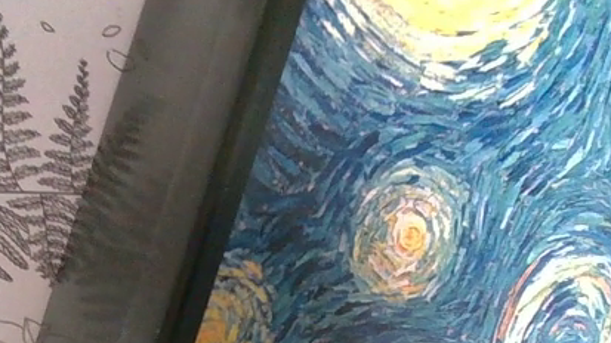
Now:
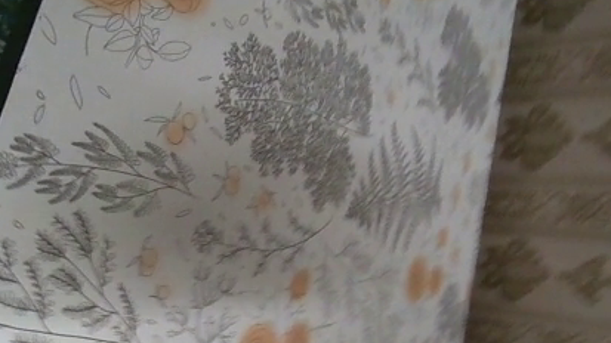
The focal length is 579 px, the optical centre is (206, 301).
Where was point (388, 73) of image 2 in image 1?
out of view
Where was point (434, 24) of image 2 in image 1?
out of view
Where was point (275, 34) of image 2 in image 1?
out of view
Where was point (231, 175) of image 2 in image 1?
out of view
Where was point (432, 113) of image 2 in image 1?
out of view
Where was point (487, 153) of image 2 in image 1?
out of view
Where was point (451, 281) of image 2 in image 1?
out of view
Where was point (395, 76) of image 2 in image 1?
out of view
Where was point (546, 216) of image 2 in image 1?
out of view
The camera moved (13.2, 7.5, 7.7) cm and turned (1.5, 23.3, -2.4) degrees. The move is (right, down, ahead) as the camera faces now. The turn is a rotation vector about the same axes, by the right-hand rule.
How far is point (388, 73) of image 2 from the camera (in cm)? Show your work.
Same point in image 1: out of view, so can't triangulate
Depth ≈ 40.7 cm
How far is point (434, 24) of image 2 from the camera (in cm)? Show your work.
Same point in image 1: out of view, so can't triangulate
Depth ≈ 44.6 cm
